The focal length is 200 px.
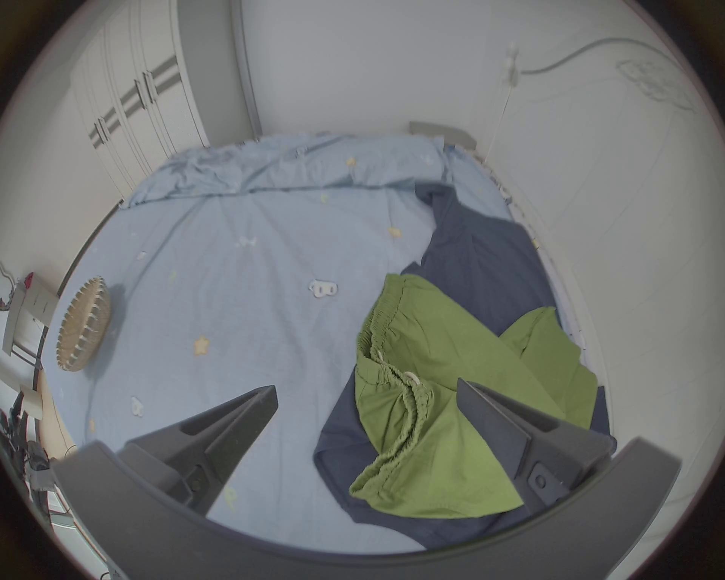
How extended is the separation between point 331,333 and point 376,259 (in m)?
0.164

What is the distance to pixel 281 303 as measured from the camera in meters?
0.318

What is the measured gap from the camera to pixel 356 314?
0.311m

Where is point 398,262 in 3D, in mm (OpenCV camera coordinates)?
(69, -54, 368)

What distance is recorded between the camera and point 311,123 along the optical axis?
3.728 feet

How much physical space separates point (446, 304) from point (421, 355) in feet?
0.275

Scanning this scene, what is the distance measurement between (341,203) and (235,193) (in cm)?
35.8

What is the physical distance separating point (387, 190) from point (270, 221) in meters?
0.322

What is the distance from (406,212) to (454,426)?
0.443m

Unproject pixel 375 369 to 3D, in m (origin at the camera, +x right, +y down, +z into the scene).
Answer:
(0.015, 0.084, 0.198)

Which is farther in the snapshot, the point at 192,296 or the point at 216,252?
the point at 216,252

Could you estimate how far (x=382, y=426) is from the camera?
204 millimetres

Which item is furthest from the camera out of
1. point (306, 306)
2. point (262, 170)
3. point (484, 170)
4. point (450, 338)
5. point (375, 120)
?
point (375, 120)

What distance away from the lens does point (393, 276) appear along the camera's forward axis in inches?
11.93

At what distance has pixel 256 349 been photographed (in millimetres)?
273

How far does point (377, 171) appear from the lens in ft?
1.627

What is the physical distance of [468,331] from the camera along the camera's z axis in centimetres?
25.5

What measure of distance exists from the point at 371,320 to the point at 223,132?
5.043 feet

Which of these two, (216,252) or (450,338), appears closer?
(450,338)

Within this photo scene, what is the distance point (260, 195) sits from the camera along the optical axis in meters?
0.502

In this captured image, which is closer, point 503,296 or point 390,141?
point 503,296

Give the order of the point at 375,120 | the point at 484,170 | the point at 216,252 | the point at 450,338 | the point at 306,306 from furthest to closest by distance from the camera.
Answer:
the point at 375,120 → the point at 484,170 → the point at 216,252 → the point at 306,306 → the point at 450,338

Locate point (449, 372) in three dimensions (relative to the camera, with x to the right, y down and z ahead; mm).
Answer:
(123, 114, 249)
